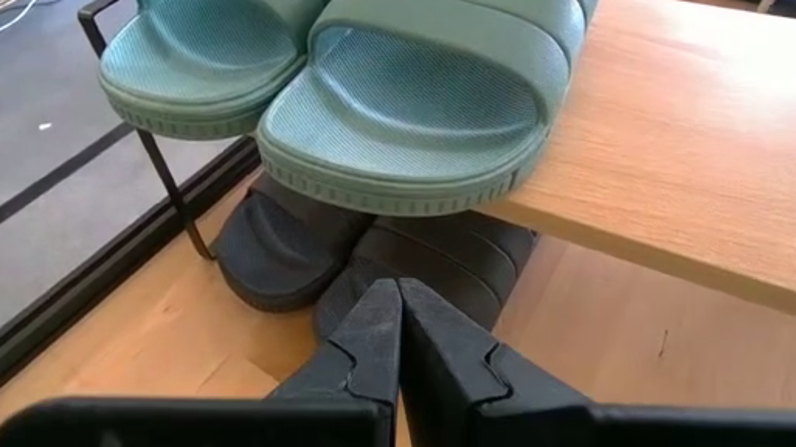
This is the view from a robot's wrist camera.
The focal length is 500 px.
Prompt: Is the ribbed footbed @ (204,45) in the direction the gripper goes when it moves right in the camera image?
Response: No

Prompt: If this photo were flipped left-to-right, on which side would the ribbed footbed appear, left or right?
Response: Right

